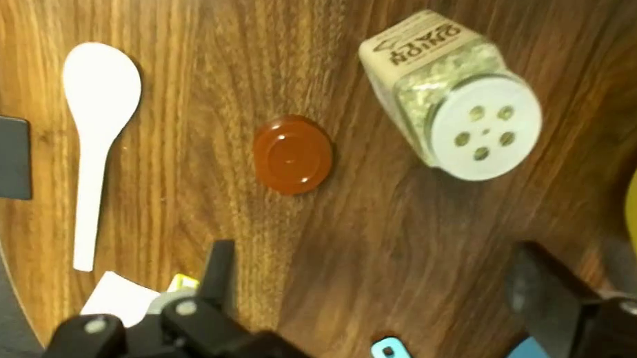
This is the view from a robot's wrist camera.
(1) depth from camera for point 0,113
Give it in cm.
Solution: Roughly 26.0 cm from the viewpoint.
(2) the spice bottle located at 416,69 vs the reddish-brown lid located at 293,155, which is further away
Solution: Probably the reddish-brown lid.
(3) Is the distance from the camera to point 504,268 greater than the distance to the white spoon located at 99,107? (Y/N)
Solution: Y.
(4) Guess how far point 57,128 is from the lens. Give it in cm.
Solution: Point 57,128 sits about 26.8 cm away.
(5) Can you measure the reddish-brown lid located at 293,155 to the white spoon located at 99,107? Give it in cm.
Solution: approx 10.6 cm
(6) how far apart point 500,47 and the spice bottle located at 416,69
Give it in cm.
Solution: Approximately 10.1 cm.
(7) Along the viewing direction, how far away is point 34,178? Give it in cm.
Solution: Point 34,178 sits about 27.9 cm away.
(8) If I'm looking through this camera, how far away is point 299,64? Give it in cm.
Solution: Close to 27.3 cm.
